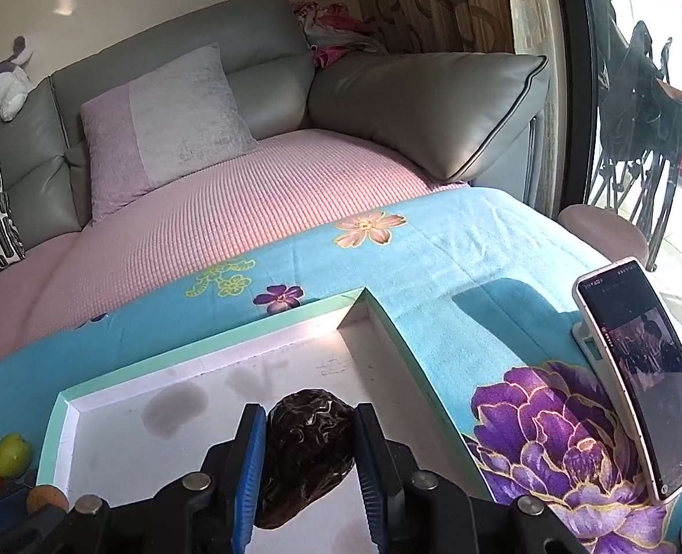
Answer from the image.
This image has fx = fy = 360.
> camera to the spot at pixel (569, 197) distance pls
approximately 86.3 cm
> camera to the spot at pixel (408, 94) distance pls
approximately 57.0 cm
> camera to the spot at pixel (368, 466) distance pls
approximately 8.5 cm
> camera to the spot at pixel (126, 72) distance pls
approximately 76.7 cm
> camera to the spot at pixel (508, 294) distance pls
approximately 28.5 cm
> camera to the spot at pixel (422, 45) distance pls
approximately 92.6 cm
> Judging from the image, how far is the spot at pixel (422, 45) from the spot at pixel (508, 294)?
approximately 98.5 cm
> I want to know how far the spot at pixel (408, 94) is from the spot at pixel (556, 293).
approximately 45.0 cm
